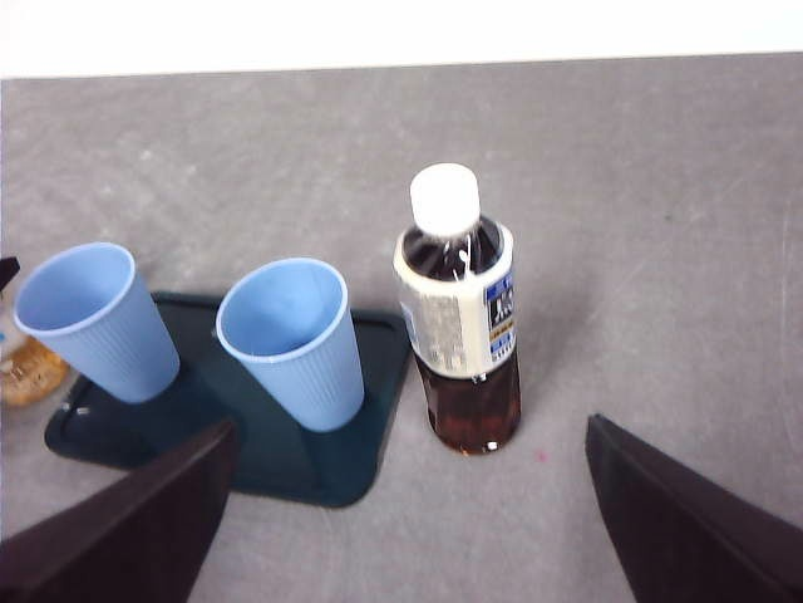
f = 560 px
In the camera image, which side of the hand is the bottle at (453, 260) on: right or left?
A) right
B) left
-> A
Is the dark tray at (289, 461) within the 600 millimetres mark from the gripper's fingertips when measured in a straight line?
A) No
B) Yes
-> B
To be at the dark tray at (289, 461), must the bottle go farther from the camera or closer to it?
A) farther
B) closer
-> A
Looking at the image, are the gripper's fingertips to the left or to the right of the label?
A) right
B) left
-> B
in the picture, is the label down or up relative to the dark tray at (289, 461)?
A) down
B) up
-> B
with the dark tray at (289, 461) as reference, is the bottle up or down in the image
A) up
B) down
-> A
